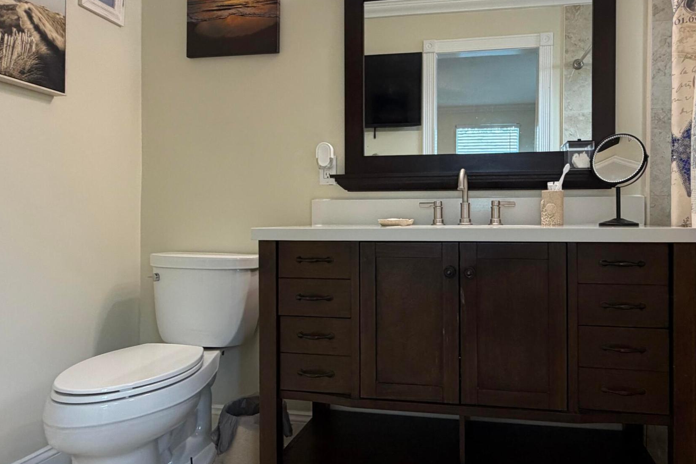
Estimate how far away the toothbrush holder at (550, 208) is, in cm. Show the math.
Opposite edges: (552, 190), (552, 226)
Actual size ≈ 11.6 cm
Size in the image = 226 − 190 = 36 px
Focal length ≈ 490 px
Distance = focal length × actual size ÷ size in the image = 490 × 11.6 ÷ 36 = 157.9 cm
